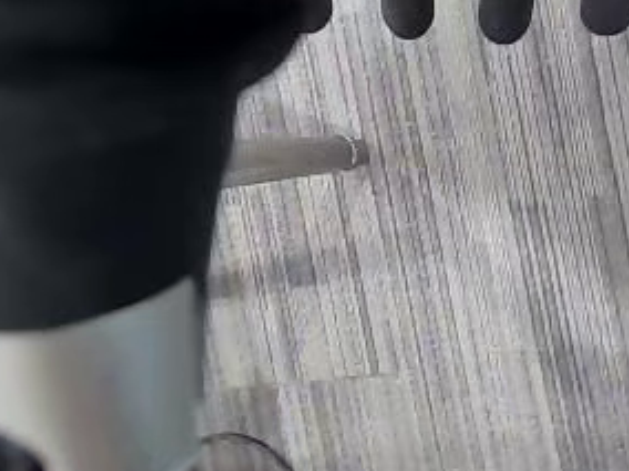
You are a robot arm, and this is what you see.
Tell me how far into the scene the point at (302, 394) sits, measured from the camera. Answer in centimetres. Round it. 73
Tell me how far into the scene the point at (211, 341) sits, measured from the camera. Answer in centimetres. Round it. 78
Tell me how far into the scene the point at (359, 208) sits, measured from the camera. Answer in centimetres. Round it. 66
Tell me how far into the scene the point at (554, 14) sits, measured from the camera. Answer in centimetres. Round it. 54
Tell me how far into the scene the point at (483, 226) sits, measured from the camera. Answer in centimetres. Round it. 60
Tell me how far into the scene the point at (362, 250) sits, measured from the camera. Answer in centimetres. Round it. 67
